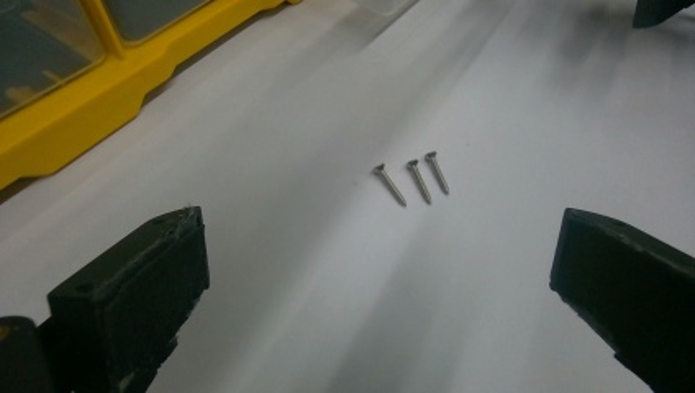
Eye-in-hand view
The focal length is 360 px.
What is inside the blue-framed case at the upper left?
The case's frame is yellow, not blue, and I can't clearly make out what is inside it.
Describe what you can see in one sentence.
Three small metal screws lie on a white surface between two dark gripper fingers, with part of a yellow case with clear panels at the upper left.
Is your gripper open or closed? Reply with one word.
Open
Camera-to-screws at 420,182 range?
0.187 metres
